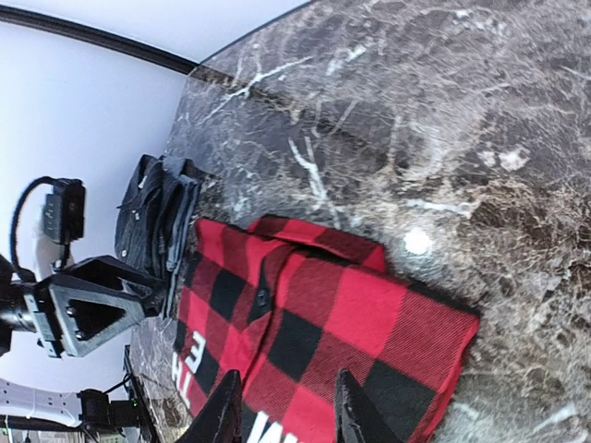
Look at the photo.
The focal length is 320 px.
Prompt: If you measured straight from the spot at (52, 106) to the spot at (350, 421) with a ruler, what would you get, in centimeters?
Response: roughly 76.0 centimeters

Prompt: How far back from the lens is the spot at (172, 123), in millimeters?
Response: roughly 686 millimeters

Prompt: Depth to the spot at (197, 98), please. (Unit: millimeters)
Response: roughly 537 millimeters

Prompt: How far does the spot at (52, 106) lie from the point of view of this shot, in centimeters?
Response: roughly 52.5 centimeters

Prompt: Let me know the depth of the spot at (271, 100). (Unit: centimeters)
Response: roughly 32.2 centimeters

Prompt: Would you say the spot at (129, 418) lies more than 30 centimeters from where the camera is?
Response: yes

